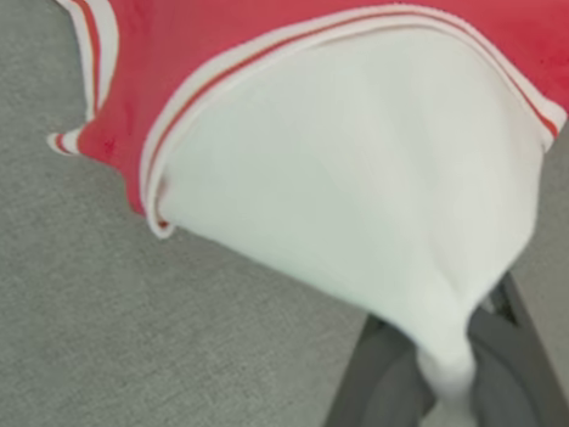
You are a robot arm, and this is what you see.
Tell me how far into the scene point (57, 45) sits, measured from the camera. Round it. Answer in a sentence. The depth is 0.31m.
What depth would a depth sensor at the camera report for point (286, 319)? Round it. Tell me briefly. 0.29m or so.
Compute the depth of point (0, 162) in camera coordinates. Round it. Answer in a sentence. The camera is 0.29m from point (0, 162).
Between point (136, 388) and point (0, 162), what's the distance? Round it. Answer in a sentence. The distance is about 0.11m.
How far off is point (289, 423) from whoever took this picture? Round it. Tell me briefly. Estimated at 0.28m.
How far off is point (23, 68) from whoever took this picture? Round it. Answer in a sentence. I'd say 0.30m.
